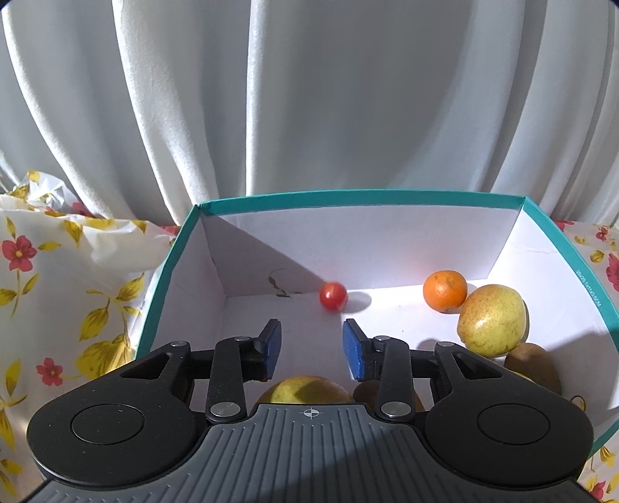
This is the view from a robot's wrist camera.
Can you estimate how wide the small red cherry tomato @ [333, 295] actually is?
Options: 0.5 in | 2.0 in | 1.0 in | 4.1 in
1.0 in
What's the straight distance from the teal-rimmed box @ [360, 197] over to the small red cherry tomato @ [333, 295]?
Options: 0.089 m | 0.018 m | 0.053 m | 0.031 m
0.089 m
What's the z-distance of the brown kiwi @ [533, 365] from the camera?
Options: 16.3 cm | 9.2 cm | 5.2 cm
16.3 cm
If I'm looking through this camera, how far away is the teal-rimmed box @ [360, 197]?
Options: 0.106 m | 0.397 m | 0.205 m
0.205 m
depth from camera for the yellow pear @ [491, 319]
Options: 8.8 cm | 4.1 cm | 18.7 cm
18.7 cm
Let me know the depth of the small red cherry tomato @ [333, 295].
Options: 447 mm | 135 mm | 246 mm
246 mm
